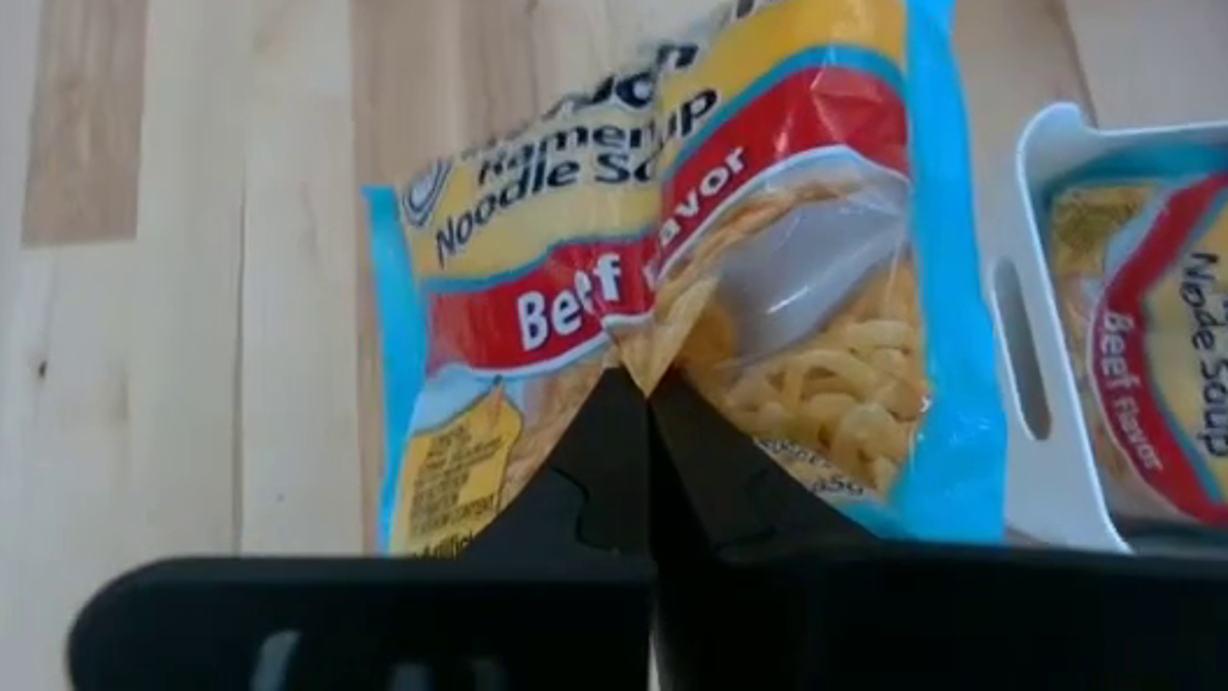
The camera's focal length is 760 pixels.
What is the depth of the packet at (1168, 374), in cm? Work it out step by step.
Physical span: about 12.3 cm
Endpoints: (1168, 147), (1168, 526)
Span in the image = 526 - 147 = 379 px
Distance from the camera = focal length * physical span / span in the image = 760 * 12.3 / 379 = 24.7 cm
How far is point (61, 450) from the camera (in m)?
0.278
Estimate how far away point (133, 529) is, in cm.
27.1
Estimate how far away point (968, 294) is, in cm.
10.0
